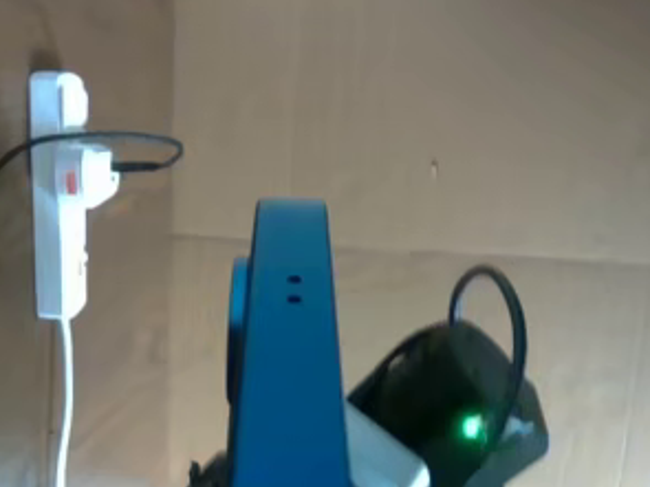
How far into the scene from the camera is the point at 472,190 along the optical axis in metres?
0.96

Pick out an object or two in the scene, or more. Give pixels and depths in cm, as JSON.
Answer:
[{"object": "phone", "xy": [291, 399], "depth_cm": 8.7}]

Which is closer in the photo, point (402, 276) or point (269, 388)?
point (269, 388)

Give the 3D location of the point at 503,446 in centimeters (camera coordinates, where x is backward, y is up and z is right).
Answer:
(-30.9, -8.7, 7.6)

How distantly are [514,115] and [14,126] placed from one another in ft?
2.04

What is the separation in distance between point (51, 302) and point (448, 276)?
0.56 metres

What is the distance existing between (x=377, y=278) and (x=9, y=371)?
548 mm

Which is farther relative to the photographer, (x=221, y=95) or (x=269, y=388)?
(x=221, y=95)

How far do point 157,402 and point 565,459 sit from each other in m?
0.57

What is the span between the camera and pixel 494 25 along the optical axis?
0.91 m

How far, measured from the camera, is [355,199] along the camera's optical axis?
3.204 ft

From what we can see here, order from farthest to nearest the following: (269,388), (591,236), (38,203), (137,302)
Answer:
1. (591,236)
2. (137,302)
3. (38,203)
4. (269,388)

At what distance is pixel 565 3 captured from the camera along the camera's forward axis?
2.948 feet

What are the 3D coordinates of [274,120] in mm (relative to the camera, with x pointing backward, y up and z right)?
(-971, 166, -70)

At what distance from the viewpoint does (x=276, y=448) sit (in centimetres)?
8.0

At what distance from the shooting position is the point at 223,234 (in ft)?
3.30

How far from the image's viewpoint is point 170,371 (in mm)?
1054

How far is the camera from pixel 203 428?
3.521 feet
